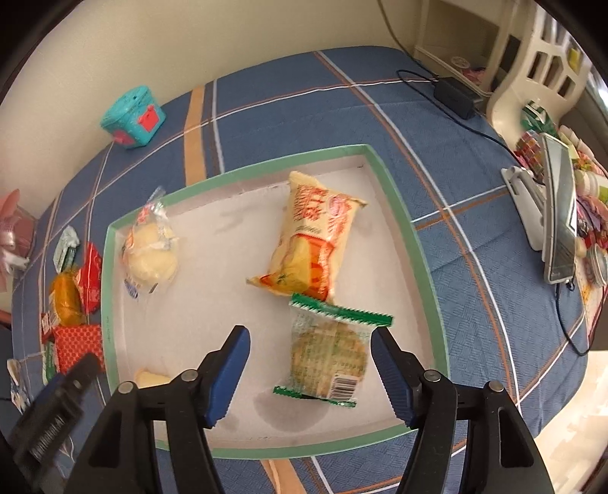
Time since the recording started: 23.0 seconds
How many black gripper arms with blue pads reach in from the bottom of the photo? There are two gripper arms with blue pads.
i need the depth for the green-edged cracker pack seen at x=331, y=353
Give it in centimetres. Answer in JSON. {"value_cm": 14.0}
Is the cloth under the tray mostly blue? Yes, mostly blue.
How much distance separates the camera from the yellow chip bag seen at x=312, y=243 in centimetres? Answer in JSON. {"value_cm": 14.9}
Quick one: depth of the spot seen at x=150, y=378 in centimetres? Answer in JSON. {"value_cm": 14.6}
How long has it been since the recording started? It has been 23.0 seconds since the recording started.
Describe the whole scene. A white tray with a green rim sits on a striped cloth and holds several packaged food items. More small packages lie to the left of the tray, while a phone-like device on a stand and a cluttered pile are on the right. A black gripper reaches in from the bottom.
How far does the yellow chip bag seen at x=312, y=243 sit from the green-edged cracker pack seen at x=331, y=353 in centimetres? Answer in JSON. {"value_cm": 7.1}
